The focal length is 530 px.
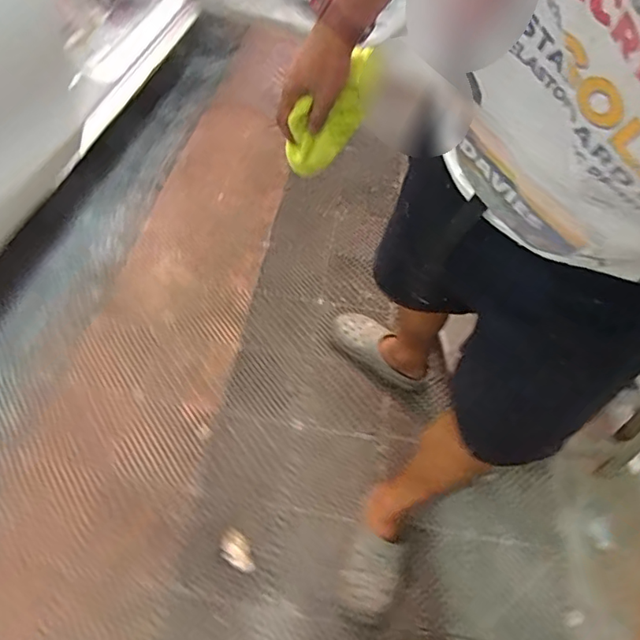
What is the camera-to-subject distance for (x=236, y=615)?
1.022 meters

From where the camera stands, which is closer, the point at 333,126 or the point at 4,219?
the point at 333,126

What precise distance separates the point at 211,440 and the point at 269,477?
0.165 meters

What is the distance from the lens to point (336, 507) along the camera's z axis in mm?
1163

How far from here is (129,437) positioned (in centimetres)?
119.9

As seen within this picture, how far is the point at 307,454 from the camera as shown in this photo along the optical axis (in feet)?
4.108

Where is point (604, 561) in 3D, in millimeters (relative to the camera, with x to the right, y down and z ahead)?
(596, 507, 1144)

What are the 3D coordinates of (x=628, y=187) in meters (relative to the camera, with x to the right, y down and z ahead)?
(0.160, -0.069, 0.282)

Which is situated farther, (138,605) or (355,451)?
(355,451)

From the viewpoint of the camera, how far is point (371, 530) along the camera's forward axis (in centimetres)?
107.5

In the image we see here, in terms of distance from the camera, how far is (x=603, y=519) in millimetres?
1195

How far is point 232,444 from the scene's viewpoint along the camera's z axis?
1246mm

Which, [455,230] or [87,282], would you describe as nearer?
[455,230]

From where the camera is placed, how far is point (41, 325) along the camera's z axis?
1404mm

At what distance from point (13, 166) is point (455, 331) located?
1083 mm

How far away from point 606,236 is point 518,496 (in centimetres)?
103.0

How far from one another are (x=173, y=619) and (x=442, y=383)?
808mm

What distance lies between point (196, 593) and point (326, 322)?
2.436 ft

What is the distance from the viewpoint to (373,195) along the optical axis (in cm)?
177.7

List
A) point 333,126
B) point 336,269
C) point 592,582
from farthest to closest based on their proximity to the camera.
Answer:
point 336,269, point 592,582, point 333,126

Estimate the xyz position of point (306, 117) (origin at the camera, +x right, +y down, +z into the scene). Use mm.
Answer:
(-19, -265, 682)

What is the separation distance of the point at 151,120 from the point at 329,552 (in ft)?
5.669

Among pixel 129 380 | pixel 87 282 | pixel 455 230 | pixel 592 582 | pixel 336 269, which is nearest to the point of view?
pixel 455 230
